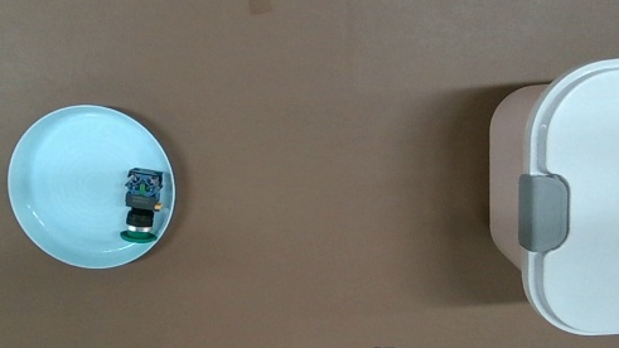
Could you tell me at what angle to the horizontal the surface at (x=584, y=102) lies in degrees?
2
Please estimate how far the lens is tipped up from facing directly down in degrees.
12
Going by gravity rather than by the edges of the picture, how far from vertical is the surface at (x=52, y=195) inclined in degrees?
88
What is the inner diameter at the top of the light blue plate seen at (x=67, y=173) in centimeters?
16.6
